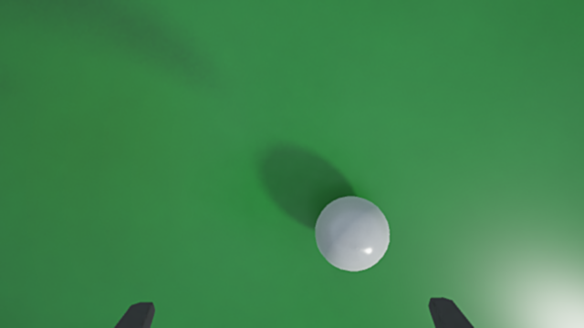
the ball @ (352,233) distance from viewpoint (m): 0.15
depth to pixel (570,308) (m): 0.20
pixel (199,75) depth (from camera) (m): 0.17
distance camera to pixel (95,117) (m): 0.17
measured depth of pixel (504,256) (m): 0.19
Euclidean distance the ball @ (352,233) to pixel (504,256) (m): 0.09
